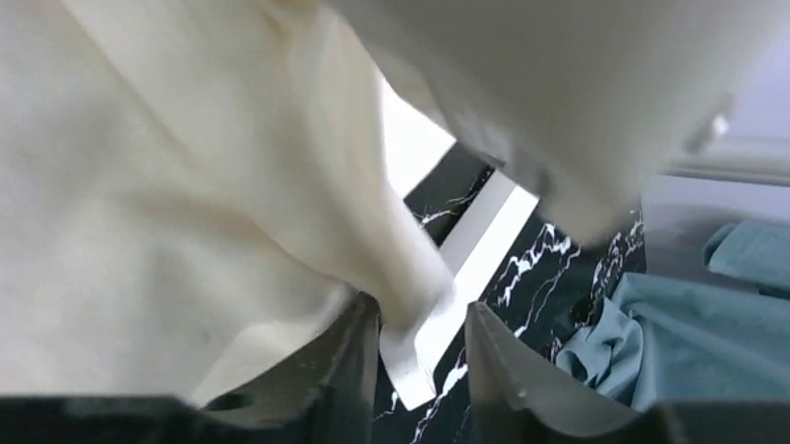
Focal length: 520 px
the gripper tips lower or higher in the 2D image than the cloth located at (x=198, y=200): Lower.
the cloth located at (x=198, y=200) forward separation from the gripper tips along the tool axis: 0.028 m.
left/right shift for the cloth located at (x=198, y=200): Left: 0.066 m.
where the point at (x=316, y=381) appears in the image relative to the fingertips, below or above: Below.
